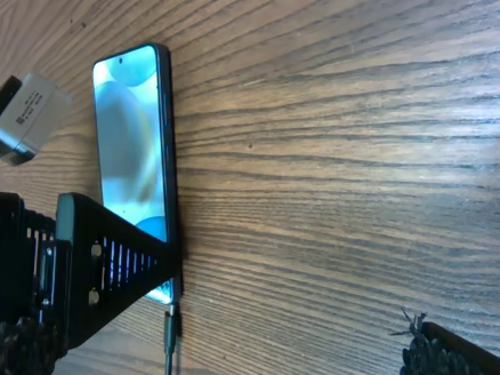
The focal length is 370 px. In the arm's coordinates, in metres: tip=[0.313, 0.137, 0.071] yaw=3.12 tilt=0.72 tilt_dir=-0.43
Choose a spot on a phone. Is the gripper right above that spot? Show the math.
Phone: at (131, 74)
Spot straight below the gripper: (354, 262)
Offset right in the image ≈ -0.140 m
Offset up in the image ≈ 0.089 m
Image right, in the arm's axes = (cos(yaw), sin(yaw)) = (cos(3.12), sin(3.12)) = (-1.000, 0.022)
Image up, in the arm's axes = (-sin(yaw), cos(yaw)) = (-0.022, -1.000)
Move = offset right × image right + offset up × image up = -0.140 × (-1.000, 0.022) + 0.089 × (-0.022, -1.000) = (0.138, -0.092) m
Target = tip + move = (0.313, 0.137) + (0.138, -0.092) = (0.451, 0.045) m
Length of the move = √(0.138² + (-0.092)²) = 0.166 m
Lined up (within 0.02 m)? 0.166 ≥ 0.02, so no
